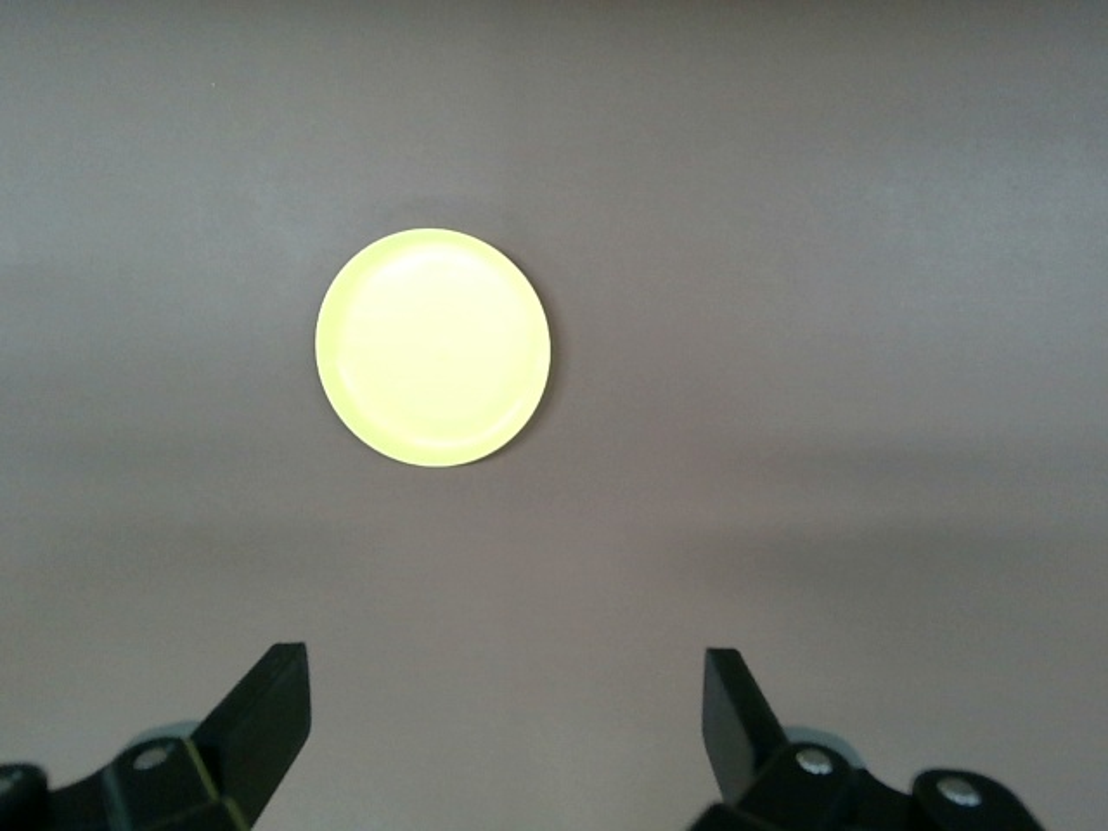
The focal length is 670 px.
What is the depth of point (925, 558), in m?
0.535
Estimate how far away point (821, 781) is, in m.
0.100
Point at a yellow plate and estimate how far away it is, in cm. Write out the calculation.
Position in the image: (433, 333)
Edge pixels: (432, 229), (432, 464)
Apparent size = 464 - 229 = 235 px
Actual size ≈ 18.5 cm
Depth = focal length × actual size / apparent size = 670 × 18.5 / 235 = 52.7 cm
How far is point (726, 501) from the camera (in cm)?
54.0
